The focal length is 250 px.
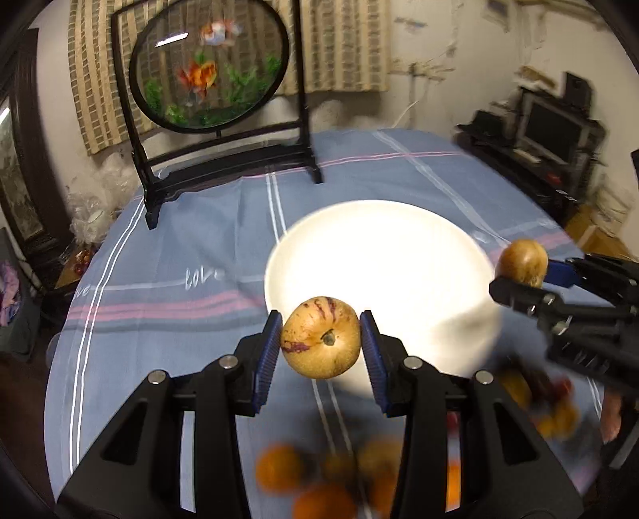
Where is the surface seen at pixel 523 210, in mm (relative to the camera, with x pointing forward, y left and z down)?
(353, -400, -85)

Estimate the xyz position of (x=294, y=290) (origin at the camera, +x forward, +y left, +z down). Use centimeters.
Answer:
(25.8, 2.6, 3.9)

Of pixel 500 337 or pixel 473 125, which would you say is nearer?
pixel 500 337

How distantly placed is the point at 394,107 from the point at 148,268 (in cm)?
123.5

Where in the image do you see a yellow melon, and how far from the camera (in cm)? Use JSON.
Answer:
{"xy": [320, 337], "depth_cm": 10.5}

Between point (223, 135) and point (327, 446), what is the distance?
0.518 m

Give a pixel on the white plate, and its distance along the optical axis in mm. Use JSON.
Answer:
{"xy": [399, 224], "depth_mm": 323}

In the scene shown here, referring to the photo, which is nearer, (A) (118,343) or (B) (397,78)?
(A) (118,343)

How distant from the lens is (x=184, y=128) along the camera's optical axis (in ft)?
1.226

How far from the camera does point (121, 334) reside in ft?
0.703

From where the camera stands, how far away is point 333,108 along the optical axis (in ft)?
3.300

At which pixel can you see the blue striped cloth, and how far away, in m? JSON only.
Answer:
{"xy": [168, 256], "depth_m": 0.315}

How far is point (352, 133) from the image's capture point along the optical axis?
615mm

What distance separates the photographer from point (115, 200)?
3.184 feet

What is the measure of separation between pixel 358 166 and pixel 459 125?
3.387 ft

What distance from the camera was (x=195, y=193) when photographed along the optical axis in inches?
17.37

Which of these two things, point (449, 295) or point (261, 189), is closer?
point (449, 295)

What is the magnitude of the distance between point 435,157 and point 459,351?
46.6cm

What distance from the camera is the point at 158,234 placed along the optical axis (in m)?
0.358

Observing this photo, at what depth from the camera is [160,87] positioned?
0.302 meters

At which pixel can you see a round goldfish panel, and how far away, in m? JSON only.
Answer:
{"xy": [210, 68], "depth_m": 0.319}
